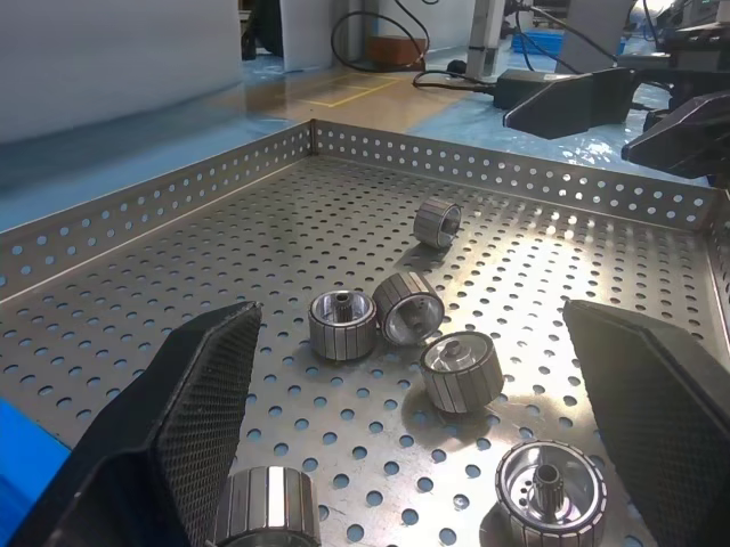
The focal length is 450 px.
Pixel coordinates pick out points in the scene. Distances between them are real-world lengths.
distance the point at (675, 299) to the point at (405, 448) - 21.0 cm
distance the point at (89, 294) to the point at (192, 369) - 25.4 cm
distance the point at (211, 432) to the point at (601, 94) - 24.4 cm
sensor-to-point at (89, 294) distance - 27.9 cm
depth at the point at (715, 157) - 16.4 cm
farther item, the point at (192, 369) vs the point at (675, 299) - the point at (675, 299)
